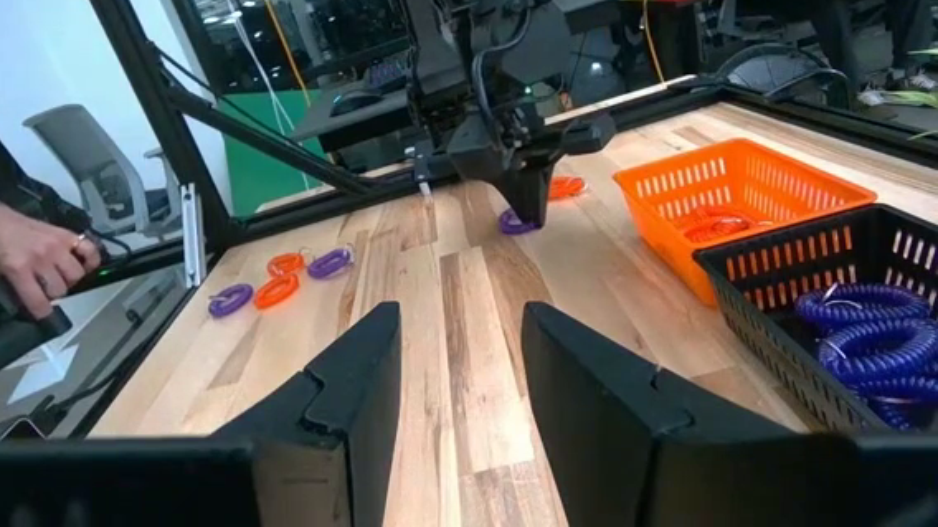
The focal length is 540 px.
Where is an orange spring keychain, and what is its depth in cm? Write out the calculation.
Pixel: (283, 286)
Edge pixels: (255, 305), (296, 277)
Size in the image = √((296 − 255)² + (305 − 277)²) = 50 px
Physical size ≈ 5.4 cm
Distance from the camera = focal length × physical size ÷ size in the image = 540 × 5.4 ÷ 50 = 58.3 cm
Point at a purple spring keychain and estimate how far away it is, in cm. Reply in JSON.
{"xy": [232, 298], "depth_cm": 60.1}
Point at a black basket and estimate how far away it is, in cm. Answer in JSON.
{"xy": [869, 245], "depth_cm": 31.0}
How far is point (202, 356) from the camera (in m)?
0.510
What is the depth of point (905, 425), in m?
0.227
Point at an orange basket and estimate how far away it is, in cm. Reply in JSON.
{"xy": [734, 174], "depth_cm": 44.6}
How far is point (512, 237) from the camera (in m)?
0.536
